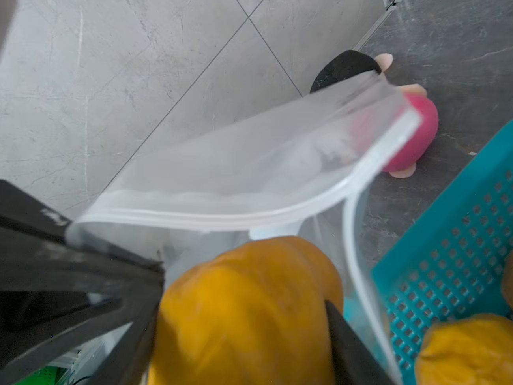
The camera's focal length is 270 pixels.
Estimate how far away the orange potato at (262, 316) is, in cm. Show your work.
Real size: about 4.9 cm
Endpoints: (158, 316), (327, 316)
Apparent size = 327 - 158 = 169 px
Depth = focal length * real size / apparent size = 270 * 4.9 / 169 = 7.8 cm
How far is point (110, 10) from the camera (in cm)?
39.9
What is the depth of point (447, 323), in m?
0.20
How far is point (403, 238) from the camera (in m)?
0.19
